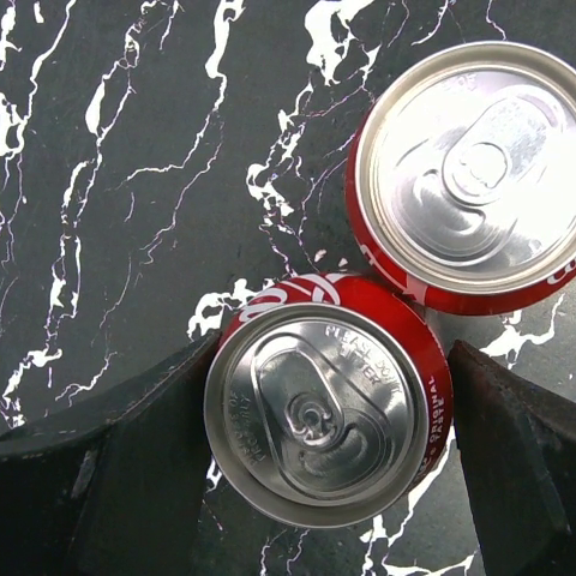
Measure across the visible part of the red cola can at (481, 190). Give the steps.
Real size ≈ 6.0 cm
Endpoints: (481, 42), (481, 313)
Size in pixels = 313 − 42 = 271 px
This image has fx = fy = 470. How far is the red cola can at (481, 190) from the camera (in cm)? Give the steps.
Distance = focal length × real size / size in pixels = 470 × 6.0 / 271 = 10.4 cm
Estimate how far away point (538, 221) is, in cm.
9.8
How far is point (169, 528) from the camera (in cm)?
10.2
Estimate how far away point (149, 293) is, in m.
0.24
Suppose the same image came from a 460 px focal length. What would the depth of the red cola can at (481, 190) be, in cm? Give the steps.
Distance = focal length × real size / size in pixels = 460 × 6.0 / 271 = 10.2 cm
